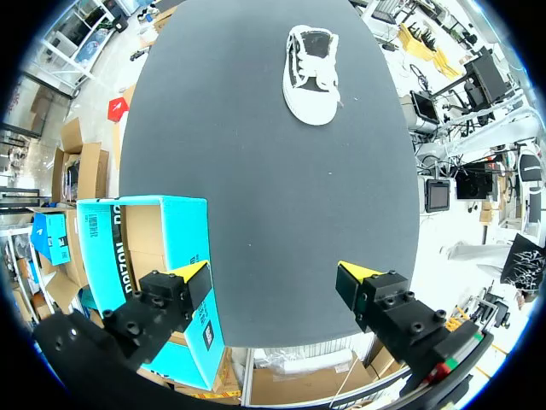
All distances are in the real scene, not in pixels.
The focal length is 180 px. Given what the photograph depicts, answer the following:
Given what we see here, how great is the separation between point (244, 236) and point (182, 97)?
321mm

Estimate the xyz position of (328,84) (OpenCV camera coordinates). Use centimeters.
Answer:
(8.9, -19.6, 24.7)

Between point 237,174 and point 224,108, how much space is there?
0.449ft

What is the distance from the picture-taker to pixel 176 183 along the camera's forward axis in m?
0.310

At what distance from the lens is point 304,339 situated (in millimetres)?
319

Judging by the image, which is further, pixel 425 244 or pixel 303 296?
pixel 425 244

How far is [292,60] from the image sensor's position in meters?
0.269

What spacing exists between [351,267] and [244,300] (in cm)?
28.9

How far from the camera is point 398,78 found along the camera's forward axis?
1110 mm

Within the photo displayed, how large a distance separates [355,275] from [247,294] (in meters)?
0.285

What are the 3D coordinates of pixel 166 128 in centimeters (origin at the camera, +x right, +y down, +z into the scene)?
(-22.7, -15.2, 30.9)

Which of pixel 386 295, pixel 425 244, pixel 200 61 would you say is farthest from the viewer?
pixel 425 244

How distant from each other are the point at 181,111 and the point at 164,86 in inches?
4.29

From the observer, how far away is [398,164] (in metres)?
0.320

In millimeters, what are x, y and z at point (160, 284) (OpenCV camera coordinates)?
(-49, 36, 61)

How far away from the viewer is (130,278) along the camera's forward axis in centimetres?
28.1

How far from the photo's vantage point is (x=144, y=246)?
306mm

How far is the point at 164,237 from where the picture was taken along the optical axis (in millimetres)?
168

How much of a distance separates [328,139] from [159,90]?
0.404 meters

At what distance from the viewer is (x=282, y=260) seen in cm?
31.6

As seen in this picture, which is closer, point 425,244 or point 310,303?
point 310,303

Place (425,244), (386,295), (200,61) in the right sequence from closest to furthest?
1. (386,295)
2. (200,61)
3. (425,244)

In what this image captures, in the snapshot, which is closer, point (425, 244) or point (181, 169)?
point (181, 169)
